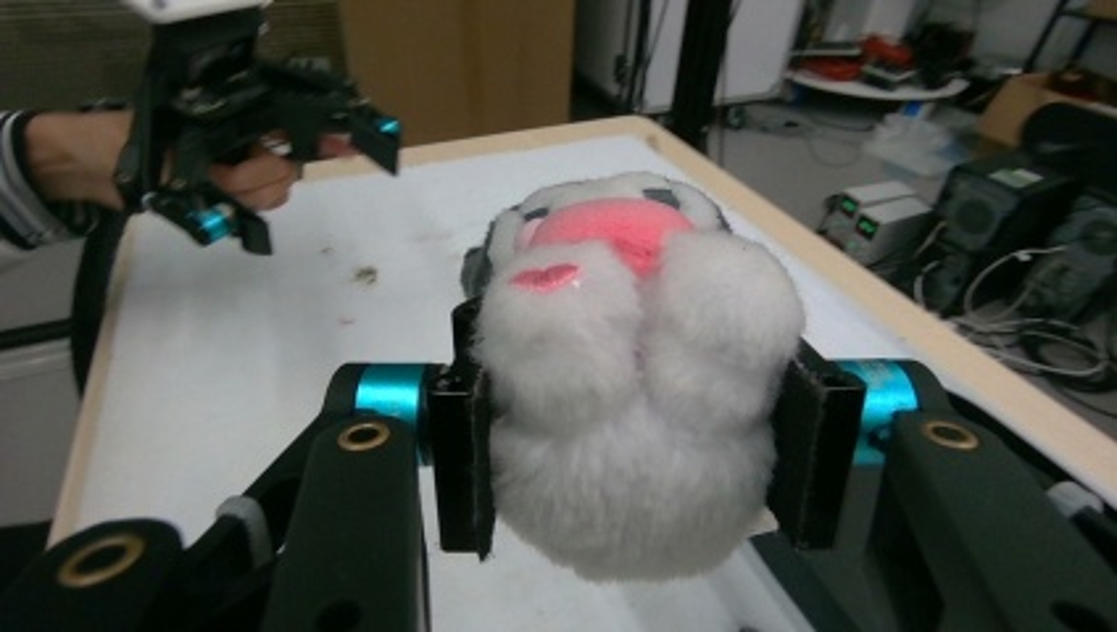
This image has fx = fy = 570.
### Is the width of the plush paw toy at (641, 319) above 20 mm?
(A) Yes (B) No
(A) Yes

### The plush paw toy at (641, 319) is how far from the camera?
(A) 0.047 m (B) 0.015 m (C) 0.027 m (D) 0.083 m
(D) 0.083 m

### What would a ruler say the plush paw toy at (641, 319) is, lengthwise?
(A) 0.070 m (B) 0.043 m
(A) 0.070 m

